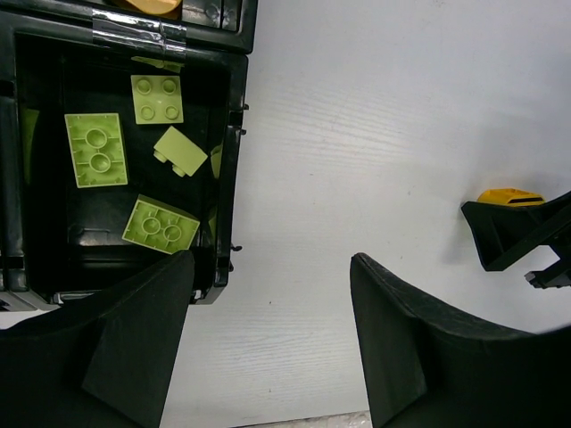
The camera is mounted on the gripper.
With the green brick at pixel <94, 134> as the fixed target, is the black tray at pixel <62, 229> moved down or up in the image?
Answer: up
Judging by the photo, are the gripper fingertips left of the black tray at pixel <62, 229> or right of it?
Answer: right
Is the green brick at pixel <94, 134> to the left of the fingers? Yes or no?
Answer: yes
